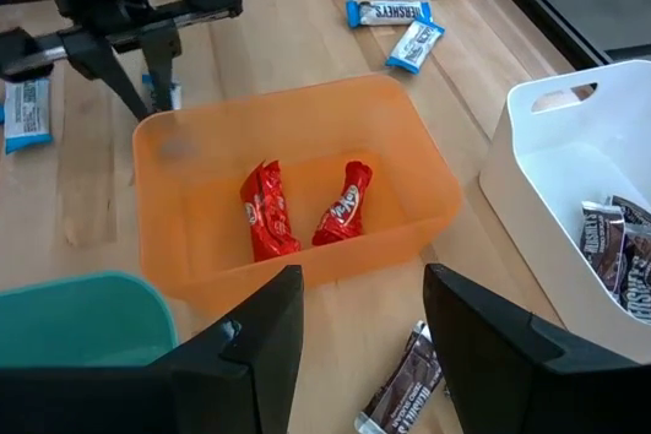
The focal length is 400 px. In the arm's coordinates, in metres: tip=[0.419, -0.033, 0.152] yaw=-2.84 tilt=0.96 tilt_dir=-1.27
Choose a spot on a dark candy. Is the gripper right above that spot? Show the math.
Dark candy: at (401, 376)
Where the gripper would land: (354, 394)
Offset right in the picture ~ 0.028 m
Offset up in the picture ~ 0.008 m
Picture right, in the arm's axes = (cos(yaw), sin(yaw)) = (cos(-2.84), sin(-2.84)) = (-0.955, -0.297)
Picture up, in the arm's axes = (-sin(yaw), cos(yaw)) = (0.297, -0.955)
Move = offset right * picture right + offset up * picture up = 0.028 * (-0.955, -0.297) + 0.008 * (0.297, -0.955) = (-0.024, -0.016) m
Target = tip + move = (0.419, -0.033) + (-0.024, -0.016) = (0.395, -0.049) m
Distance to move = sqrt((-0.024)**2 + (-0.016)**2) = 0.029 m
Lined up (within 0.02 m)? 0.029 >= 0.02, so no
